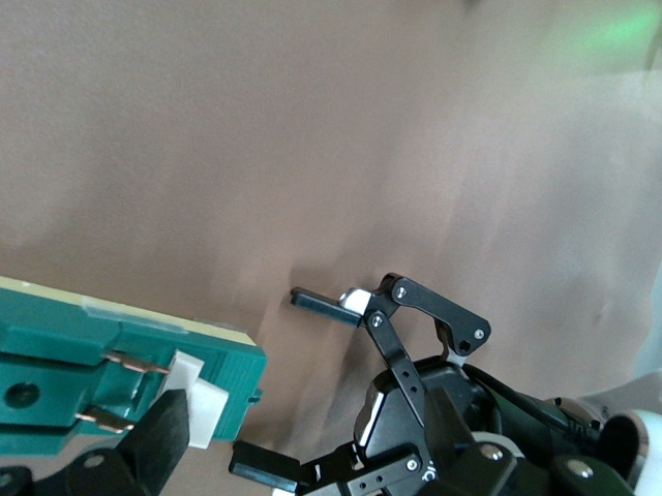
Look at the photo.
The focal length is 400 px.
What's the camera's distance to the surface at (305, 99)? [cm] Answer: 20.5 centimetres
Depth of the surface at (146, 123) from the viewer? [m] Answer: 0.168 metres
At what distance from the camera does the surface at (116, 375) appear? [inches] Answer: 5.7 inches
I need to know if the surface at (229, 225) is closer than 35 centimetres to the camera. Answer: yes
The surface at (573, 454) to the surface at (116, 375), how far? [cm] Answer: 21.1 centimetres
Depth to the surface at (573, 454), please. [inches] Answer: 7.7 inches
